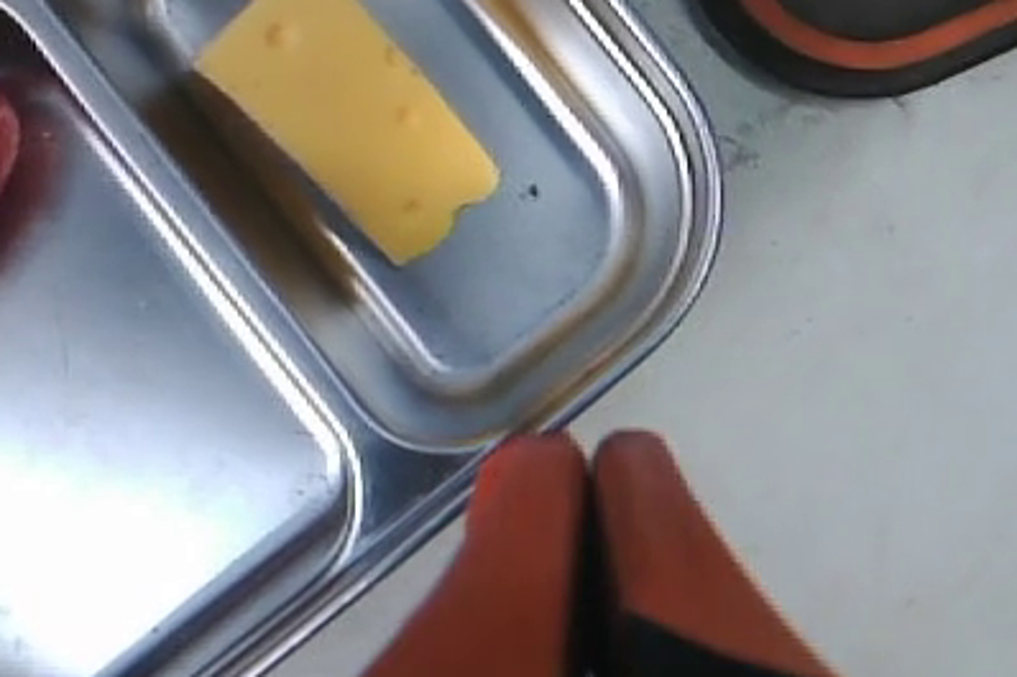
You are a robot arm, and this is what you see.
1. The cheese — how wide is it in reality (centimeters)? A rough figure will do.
3
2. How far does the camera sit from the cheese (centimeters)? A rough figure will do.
25
